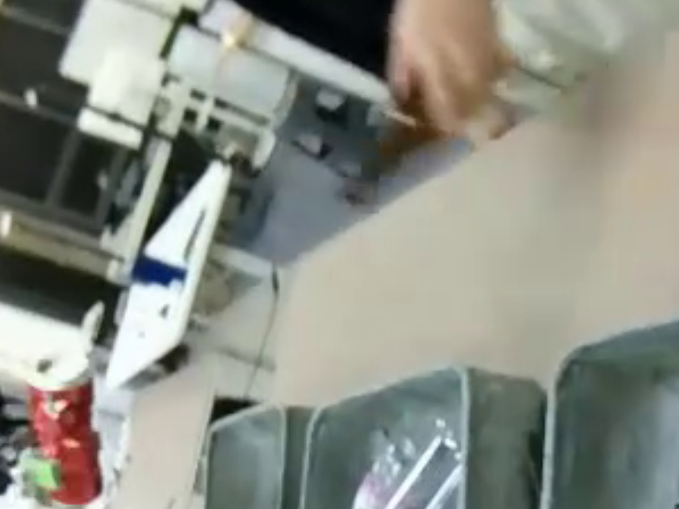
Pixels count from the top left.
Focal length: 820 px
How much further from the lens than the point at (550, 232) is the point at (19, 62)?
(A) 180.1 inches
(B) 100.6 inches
A
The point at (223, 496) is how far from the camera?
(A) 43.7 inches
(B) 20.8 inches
A
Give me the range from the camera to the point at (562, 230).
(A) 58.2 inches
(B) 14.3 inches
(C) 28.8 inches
C
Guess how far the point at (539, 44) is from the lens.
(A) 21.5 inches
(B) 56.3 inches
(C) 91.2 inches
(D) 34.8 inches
D
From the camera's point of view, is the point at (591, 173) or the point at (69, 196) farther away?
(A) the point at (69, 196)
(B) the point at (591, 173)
A
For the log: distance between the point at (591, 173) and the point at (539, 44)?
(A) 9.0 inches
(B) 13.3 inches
A
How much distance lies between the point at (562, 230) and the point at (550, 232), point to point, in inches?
0.8 inches
